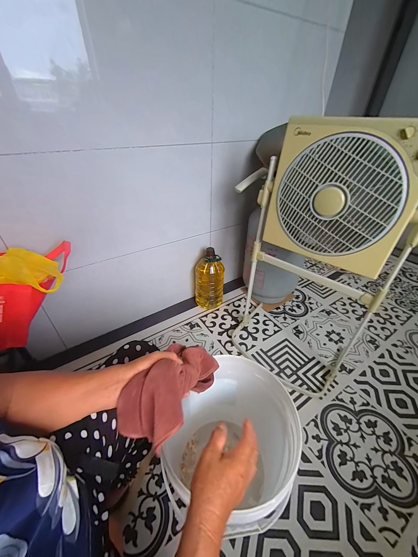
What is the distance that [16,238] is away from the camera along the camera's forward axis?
713 millimetres

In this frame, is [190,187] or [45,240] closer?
[45,240]

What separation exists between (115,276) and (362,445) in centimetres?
112.3

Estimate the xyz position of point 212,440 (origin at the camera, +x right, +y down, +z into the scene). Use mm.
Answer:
(5, 238, 327)

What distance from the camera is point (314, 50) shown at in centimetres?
85.6

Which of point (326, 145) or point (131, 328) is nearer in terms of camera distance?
point (326, 145)

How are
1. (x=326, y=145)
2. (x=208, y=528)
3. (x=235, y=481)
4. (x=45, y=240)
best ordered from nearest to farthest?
1. (x=208, y=528)
2. (x=235, y=481)
3. (x=326, y=145)
4. (x=45, y=240)

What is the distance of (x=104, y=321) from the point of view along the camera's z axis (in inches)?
42.49

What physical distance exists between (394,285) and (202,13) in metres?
1.622

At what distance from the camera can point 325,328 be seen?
45.48 inches

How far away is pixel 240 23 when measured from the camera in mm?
696

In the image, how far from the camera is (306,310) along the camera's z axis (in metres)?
1.257

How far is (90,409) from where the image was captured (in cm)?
36.1

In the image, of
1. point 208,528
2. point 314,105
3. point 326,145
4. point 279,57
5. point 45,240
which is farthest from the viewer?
point 314,105

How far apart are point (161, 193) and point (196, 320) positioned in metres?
0.649

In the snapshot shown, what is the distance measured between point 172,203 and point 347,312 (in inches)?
43.86

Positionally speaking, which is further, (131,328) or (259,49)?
(131,328)

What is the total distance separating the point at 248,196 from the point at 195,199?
0.969 ft

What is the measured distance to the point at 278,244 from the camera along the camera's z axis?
2.636 ft

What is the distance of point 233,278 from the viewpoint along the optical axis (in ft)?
4.684

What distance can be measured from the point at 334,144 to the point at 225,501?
75.6 cm

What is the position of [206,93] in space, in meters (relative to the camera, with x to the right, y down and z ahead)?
(-0.009, -0.657, 0.790)

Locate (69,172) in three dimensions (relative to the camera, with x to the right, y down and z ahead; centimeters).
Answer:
(-46.3, -35.3, 73.6)
